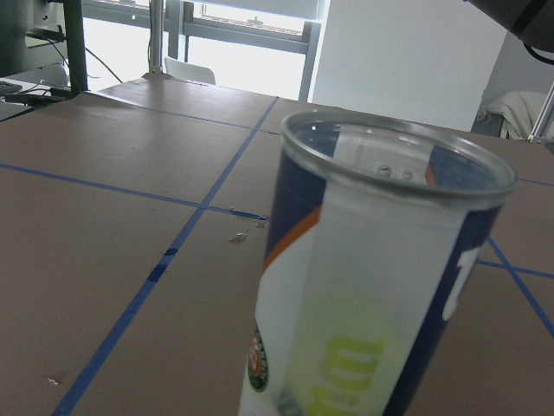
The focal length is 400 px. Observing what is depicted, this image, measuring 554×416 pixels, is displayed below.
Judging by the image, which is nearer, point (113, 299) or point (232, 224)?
point (113, 299)

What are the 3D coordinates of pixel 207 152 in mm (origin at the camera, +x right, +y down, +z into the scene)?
(-122, -99, 704)

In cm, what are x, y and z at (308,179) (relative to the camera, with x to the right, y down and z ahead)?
(0.9, -0.9, 11.9)

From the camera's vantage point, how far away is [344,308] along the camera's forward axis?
0.128 m

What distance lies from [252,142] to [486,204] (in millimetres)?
690

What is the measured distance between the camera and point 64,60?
99.2 centimetres

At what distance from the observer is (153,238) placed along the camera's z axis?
442 mm

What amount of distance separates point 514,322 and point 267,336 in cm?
36.6

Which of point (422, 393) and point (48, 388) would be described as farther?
point (422, 393)

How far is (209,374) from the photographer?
0.297m

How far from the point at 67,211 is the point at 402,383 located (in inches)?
17.03

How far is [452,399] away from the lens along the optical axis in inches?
12.28

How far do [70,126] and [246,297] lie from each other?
1.712ft

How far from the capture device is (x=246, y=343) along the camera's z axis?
329mm

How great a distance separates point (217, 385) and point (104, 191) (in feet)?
1.071

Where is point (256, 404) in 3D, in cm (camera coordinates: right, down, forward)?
(-0.8, 8.0, 16.6)

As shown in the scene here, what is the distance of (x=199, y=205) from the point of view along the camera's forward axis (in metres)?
0.526

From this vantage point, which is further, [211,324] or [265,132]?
[265,132]

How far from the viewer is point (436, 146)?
15.7 centimetres

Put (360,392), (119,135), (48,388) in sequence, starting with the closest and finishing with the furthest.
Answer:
(360,392) < (48,388) < (119,135)

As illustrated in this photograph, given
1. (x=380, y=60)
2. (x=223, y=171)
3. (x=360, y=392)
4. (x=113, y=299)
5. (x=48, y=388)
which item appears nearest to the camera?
(x=360, y=392)

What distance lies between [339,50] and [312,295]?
2311 millimetres

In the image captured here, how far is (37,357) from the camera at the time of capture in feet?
0.939
